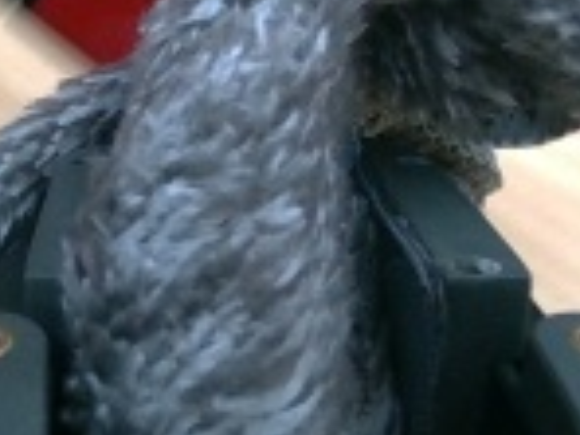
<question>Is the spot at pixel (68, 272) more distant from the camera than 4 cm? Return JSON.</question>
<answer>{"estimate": true}</answer>
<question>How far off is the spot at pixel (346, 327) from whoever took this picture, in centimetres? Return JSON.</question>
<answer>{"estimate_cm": 7.8}</answer>
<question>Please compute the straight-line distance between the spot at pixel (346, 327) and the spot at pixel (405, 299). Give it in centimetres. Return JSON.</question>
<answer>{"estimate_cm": 0.6}</answer>
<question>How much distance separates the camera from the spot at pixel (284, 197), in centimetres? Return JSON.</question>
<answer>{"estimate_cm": 7.3}</answer>
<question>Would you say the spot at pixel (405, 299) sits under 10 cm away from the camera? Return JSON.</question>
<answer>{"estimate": true}</answer>
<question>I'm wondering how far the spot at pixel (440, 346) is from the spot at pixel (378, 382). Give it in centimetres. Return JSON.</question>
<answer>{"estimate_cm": 0.8}</answer>
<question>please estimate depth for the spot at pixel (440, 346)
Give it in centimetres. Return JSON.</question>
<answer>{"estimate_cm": 7.7}</answer>
